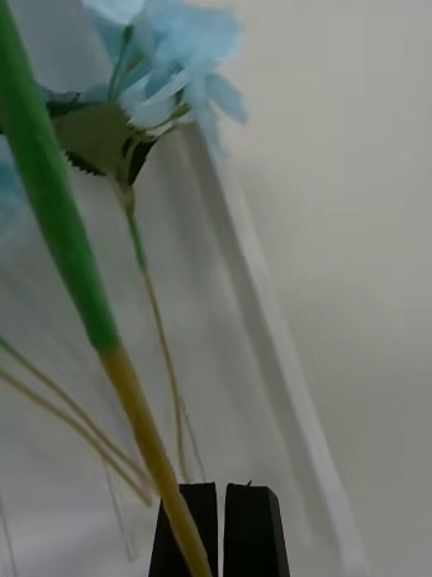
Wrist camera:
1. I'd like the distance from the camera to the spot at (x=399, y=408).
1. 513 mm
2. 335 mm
2.
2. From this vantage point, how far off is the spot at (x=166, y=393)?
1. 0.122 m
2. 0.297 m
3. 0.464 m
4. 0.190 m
2.
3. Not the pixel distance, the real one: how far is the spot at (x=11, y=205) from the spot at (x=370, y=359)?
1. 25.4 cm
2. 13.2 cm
1.
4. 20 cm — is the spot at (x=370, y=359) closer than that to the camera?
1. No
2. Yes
1.
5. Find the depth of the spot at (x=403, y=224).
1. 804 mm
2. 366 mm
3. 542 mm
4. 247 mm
2.
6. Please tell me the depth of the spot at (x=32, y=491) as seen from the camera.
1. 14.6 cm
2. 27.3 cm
2.
